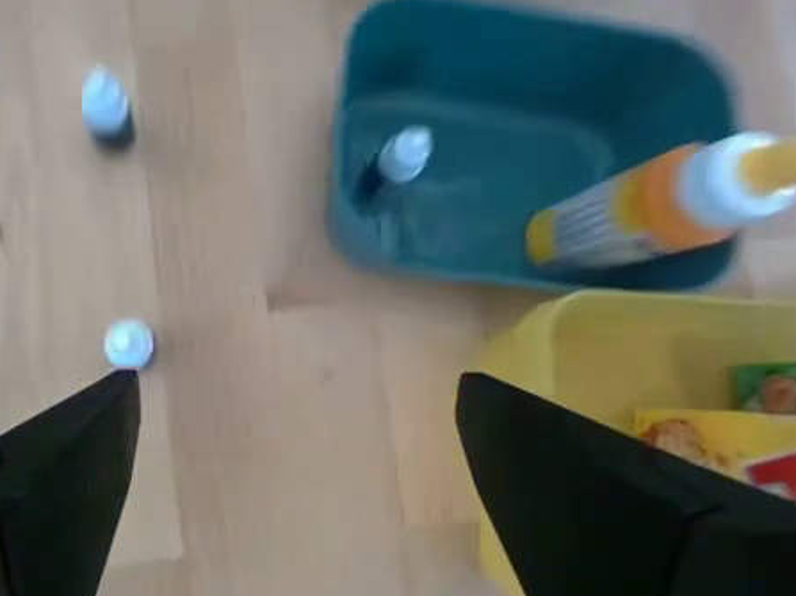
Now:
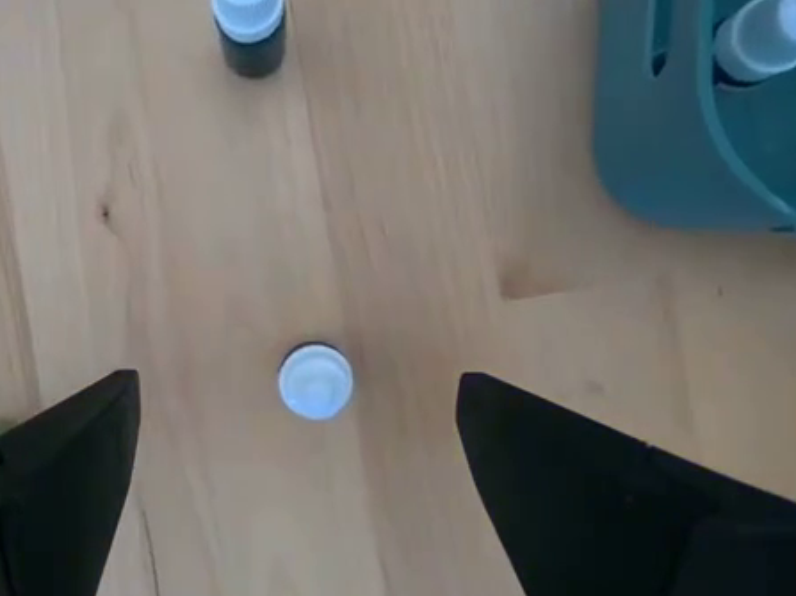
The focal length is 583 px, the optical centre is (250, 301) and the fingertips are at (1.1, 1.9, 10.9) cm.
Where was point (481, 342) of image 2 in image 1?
[253, 336]
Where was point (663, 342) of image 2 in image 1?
[369, 345]
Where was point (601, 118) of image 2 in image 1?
[326, 200]
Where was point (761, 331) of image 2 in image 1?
[427, 342]
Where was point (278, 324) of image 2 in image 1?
[116, 319]
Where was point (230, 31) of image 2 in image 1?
[92, 125]
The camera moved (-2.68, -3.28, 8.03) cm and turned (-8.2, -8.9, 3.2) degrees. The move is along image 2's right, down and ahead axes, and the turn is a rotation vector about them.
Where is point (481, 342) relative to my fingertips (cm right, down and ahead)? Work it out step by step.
In image 1: (253, 336)
Lens distortion: small
With the camera's turn undone = (253, 336) rotated by (8.2, 8.9, -3.2) degrees = (344, 249)
Disparity in x = 344 - 481 = -137 px
Pixels from centre = 344 - 250 = 94 px
Depth = (focal length * move right - pixels from centre * move ahead) / disparity = (583 * (-2.68) - 94 * 8.03) / (-137) = (-1562.44 - 754.82) / (-137) = -2317.26 / (-137) = 16.9 cm
Right of the camera = (x - centre x) * depth / focal length = (481 - 250) * 16.9 / 583 = 6.7 cm
Down from the camera = (y - centre y) * depth / focal length = (342 - 301) * 16.9 / 583 = 1.2 cm
From the fingertips = (right, down, depth) - fingertips = (6.7, 1.2, 16.9) - (1.1, 1.9, 10.9) = (5.6, -0.7, 6.0) cm
Between the fingers? no
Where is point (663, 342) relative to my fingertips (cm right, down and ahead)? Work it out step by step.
In image 1: (369, 345)
Lens distortion: small
With the camera's turn undone = (369, 345) rotated by (8.2, 8.9, -3.2) degrees = (467, 252)
Disparity in x = 467 - 663 = -196 px
Pixels from centre = 467 - 250 = 217 px
Depth = (focal length * move right - pixels from centre * move ahead) / disparity = (583 * (-2.68) - 217 * 8.03) / (-196) = (-1562.44 - 1742.51) / (-196) = -3304.95 / (-196) = 16.9 cm
Right of the camera ~ 12.2 cm
Down from the camera ~ 1.2 cm
From the fingertips = (right, down, depth) - fingertips = (12.2, 1.2, 16.9) - (1.1, 1.9, 10.9) = (11.1, -0.7, 6.0) cm
Between the fingers? no
